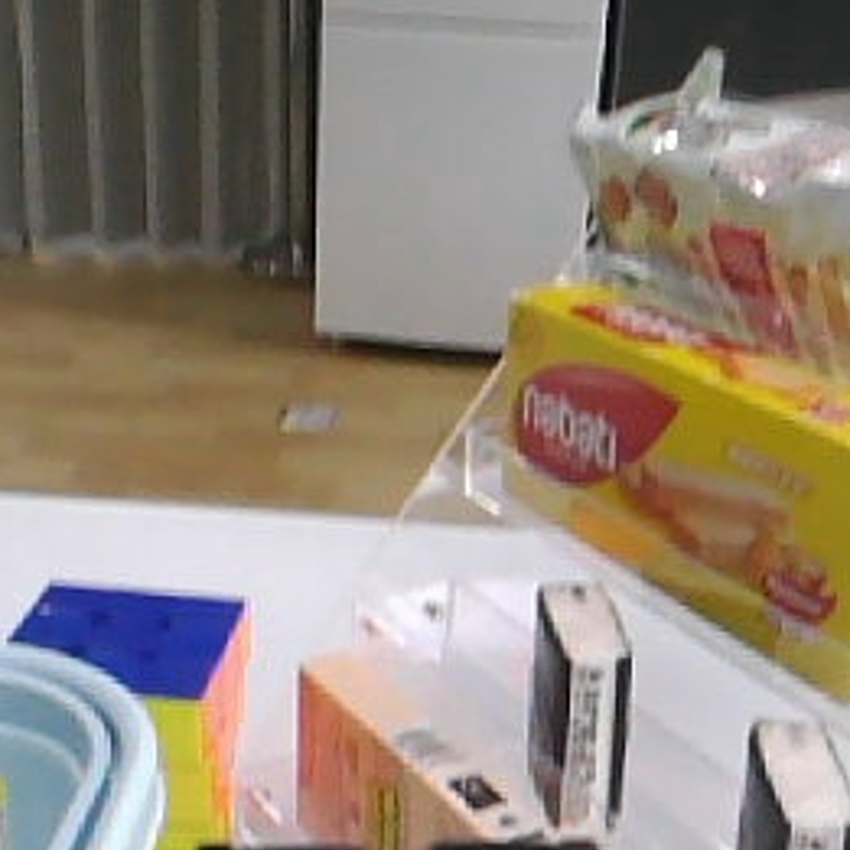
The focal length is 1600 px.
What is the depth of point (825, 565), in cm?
50.5
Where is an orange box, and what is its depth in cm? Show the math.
Pixel: (793, 503)
Opposite edges: (679, 597), (776, 358)
Size in pixels = √((776 − 679)² + (597 − 358)²) = 258 px
Physical size ≈ 9.0 cm
Depth = focal length × physical size ÷ size in pixels = 1600 × 9.0 ÷ 258 = 55.8 cm
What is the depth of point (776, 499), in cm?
51.7
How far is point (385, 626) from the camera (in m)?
0.667
